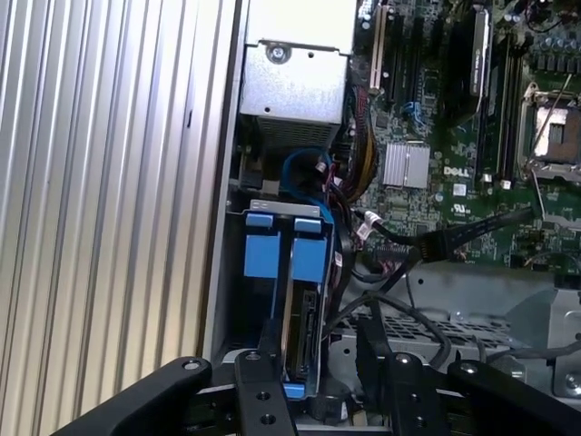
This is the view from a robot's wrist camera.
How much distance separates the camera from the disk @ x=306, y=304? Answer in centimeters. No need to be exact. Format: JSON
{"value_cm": 23}
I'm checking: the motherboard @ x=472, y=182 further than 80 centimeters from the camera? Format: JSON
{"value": false}
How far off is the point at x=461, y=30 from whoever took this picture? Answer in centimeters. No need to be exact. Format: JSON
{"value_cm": 32}
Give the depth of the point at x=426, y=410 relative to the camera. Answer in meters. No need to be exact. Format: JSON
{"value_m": 0.09}
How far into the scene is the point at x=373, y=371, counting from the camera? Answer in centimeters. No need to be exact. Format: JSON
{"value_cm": 12}
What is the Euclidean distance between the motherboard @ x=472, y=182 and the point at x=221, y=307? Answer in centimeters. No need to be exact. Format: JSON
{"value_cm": 28}
